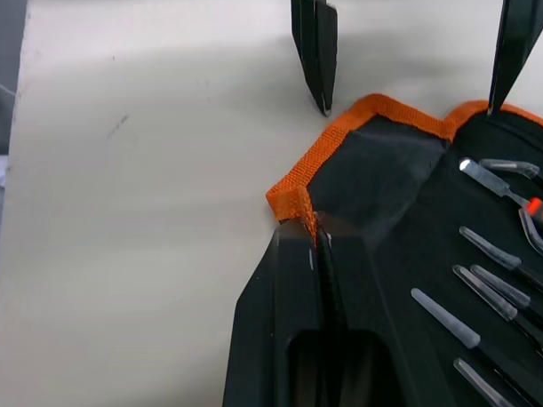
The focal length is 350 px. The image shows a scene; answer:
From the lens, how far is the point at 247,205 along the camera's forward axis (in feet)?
0.449

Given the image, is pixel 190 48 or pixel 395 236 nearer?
pixel 395 236

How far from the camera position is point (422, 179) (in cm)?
15.0

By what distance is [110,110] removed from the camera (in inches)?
6.11

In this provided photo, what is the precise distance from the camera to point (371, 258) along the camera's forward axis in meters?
0.070

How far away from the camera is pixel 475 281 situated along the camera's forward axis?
0.130m

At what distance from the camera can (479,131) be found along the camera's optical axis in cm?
16.5

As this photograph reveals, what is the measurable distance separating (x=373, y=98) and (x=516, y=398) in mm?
132

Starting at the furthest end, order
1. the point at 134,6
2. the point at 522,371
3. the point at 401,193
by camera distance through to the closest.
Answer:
the point at 134,6 → the point at 401,193 → the point at 522,371

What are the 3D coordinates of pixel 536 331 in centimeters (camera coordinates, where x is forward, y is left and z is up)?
(12.2, -9.4, -4.6)

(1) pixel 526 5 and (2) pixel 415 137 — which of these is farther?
(2) pixel 415 137

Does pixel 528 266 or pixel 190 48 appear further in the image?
pixel 190 48

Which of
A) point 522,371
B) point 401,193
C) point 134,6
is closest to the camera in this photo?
point 522,371

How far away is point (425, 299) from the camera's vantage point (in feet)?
0.416

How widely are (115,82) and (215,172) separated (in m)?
0.070

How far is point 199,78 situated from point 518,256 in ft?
0.529

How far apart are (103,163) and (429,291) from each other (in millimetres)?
137

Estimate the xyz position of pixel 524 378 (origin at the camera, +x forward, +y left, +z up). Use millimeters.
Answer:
(113, -83, -57)

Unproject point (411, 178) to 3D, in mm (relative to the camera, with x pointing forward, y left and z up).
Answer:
(149, -60, 11)

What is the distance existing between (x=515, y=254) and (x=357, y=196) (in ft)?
0.222

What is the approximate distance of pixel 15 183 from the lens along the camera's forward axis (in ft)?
0.457

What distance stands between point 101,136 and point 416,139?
14.1cm

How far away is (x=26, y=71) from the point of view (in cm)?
16.2
